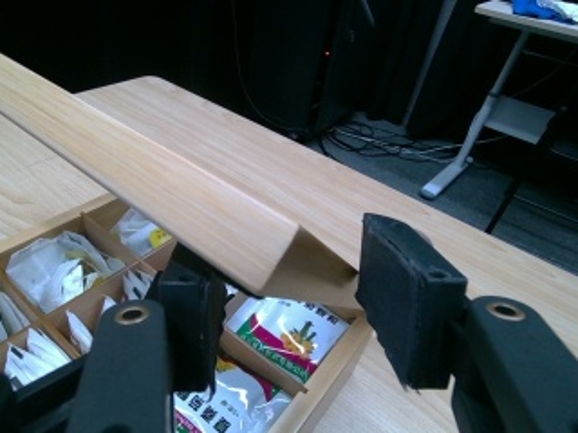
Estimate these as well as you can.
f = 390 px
[request] Depth reading at pixel (94, 64), in centimetres?
[reply] 113.7 centimetres
[request] Give me the depth of pixel (531, 130). (Unit: centimetres)
[reply] 171.2 centimetres
[request] distance camera pixel (452, 145)
(Unit: centimetres)
[reply] 212.0 centimetres
[request] Tell me how far into the scene pixel (418, 246) sits, measured from the camera. (Unit: centimetres)
[reply] 8.4 centimetres
[request] Say how far pixel (418, 246) is from pixel (434, 94). (Unit: centimetres)
[reply] 223.1 centimetres
[request] what's the real distance pixel (94, 64) to pixel (571, 305)
(Unit: centimetres)
[reply] 125.8 centimetres
[request] which is deeper pixel (434, 94) or pixel (434, 336)
[reply] pixel (434, 94)
[request] How far is pixel (571, 305) from where the picture was taken, in centimetres?
[reply] 41.5 centimetres
